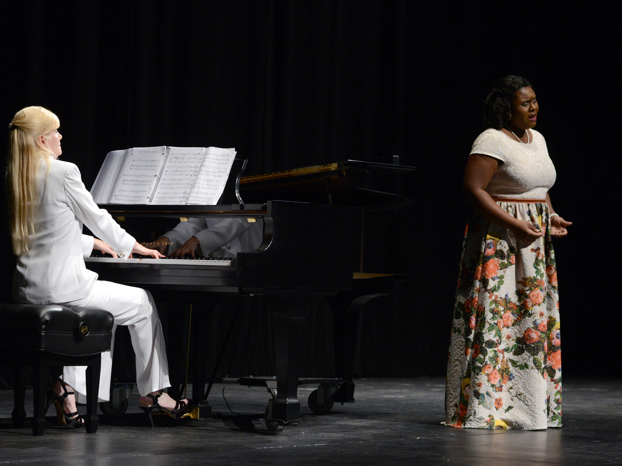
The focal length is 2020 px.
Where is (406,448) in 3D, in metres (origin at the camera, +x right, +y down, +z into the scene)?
(0.34, 0.76, 7.14)

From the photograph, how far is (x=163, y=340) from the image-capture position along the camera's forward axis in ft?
26.3

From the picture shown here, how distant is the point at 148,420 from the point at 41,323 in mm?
1528

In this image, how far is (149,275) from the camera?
7964 millimetres

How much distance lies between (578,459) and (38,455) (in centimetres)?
177

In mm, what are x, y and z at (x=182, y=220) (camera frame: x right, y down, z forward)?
(-538, -51, 8452)

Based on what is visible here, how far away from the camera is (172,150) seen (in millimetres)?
8443

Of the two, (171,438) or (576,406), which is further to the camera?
(576,406)

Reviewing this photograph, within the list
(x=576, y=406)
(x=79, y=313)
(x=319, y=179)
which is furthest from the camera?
(x=576, y=406)

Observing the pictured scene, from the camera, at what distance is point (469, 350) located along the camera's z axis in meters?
8.23

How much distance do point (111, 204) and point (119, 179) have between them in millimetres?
177

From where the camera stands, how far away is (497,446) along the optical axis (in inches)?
282

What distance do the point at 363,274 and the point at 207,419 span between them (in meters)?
0.97

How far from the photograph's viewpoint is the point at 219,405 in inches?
402

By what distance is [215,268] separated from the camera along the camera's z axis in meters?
7.72

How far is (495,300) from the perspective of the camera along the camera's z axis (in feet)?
26.7

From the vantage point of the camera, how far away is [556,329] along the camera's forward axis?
8.30 meters

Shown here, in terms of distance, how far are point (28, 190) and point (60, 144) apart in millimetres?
4357

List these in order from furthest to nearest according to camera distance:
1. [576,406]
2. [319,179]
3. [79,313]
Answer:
[576,406], [319,179], [79,313]

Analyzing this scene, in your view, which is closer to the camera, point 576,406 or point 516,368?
point 516,368

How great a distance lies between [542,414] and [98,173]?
137 inches

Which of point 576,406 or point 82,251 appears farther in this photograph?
point 576,406

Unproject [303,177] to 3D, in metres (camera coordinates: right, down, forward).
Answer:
(-0.03, -0.24, 8.73)
